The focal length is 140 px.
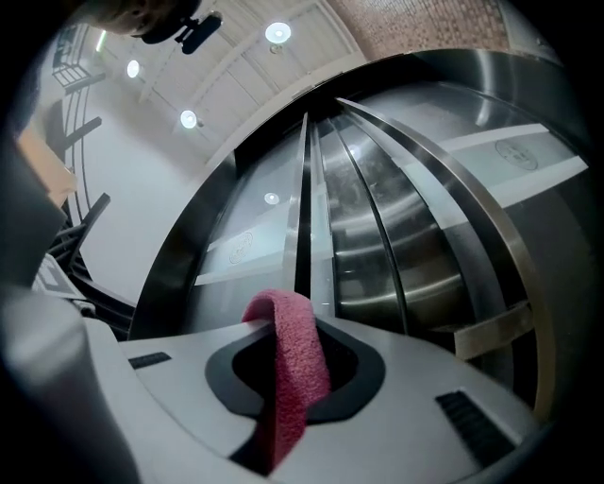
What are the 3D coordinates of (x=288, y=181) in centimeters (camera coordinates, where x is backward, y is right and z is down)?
(-56.4, -5.3, -25.2)

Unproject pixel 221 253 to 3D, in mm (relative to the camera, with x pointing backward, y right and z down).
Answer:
(-572, -348, 54)

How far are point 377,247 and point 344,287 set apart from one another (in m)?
0.084

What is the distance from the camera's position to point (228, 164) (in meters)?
1.125

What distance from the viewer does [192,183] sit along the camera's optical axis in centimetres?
366.2

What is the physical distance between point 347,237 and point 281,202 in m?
0.314

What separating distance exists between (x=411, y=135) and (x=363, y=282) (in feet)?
0.904

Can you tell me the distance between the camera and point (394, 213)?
0.221 metres

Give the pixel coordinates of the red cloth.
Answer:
(293, 370)

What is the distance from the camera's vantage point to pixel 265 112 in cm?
280.6

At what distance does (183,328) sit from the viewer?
47.0 centimetres

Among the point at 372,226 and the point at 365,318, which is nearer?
the point at 365,318

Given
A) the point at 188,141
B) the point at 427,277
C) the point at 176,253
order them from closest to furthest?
the point at 427,277
the point at 176,253
the point at 188,141

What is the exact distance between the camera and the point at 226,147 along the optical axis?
3.472m

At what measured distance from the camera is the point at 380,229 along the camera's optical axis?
0.733 feet

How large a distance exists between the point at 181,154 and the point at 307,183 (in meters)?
5.719

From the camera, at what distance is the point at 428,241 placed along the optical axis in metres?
0.167
